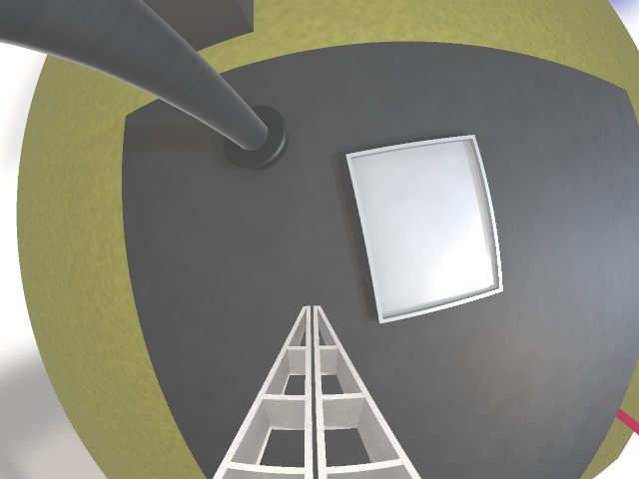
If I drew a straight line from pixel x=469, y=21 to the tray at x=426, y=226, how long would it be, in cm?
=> They're about 190.0 cm apart.
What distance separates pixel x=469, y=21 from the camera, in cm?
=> Somewhere near 108.6 cm.
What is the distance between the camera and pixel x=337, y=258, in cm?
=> About 32.0 cm from the camera.
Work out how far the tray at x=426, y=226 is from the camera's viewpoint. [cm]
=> The tray at x=426, y=226 sits about 30.2 cm away.
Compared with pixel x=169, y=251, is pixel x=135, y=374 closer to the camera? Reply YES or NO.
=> NO
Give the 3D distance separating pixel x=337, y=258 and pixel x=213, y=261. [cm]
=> Around 17.4 cm, point to point.
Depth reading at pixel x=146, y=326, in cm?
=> About 36.3 cm.
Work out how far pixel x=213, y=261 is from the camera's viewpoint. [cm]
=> 34.0 cm, roughly.
